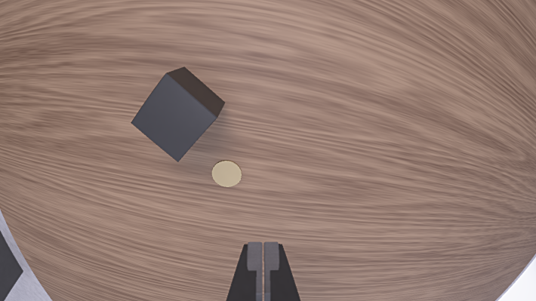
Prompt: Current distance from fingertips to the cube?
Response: About 0.082 m.

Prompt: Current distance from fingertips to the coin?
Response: About 0.073 m.

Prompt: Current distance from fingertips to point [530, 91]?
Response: About 0.323 m.

